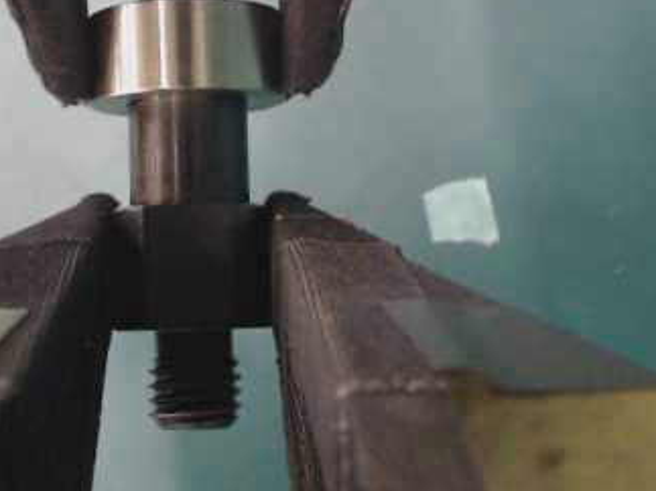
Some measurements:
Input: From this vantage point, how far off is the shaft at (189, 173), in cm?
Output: 15.5 cm
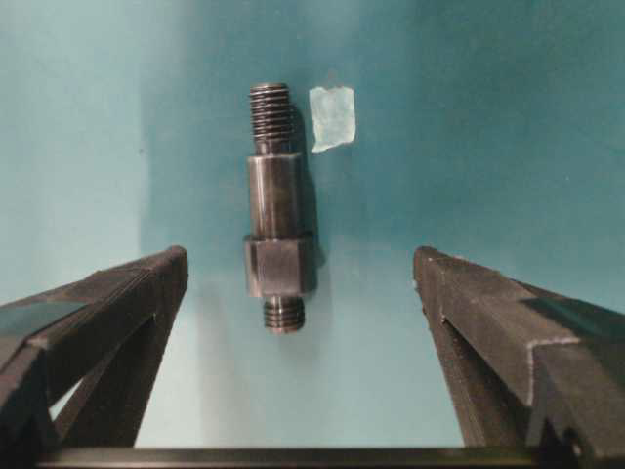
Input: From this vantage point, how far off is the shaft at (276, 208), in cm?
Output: 15.4 cm
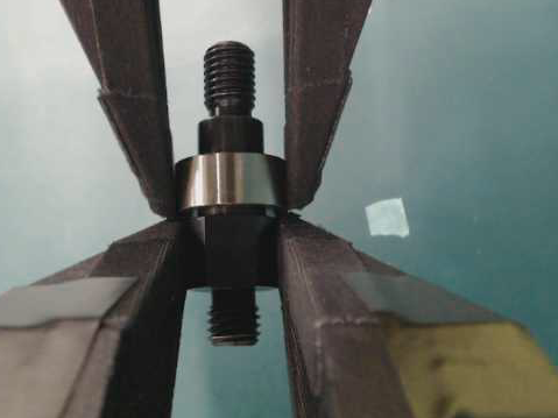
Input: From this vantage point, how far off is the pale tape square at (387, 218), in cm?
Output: 22.3 cm
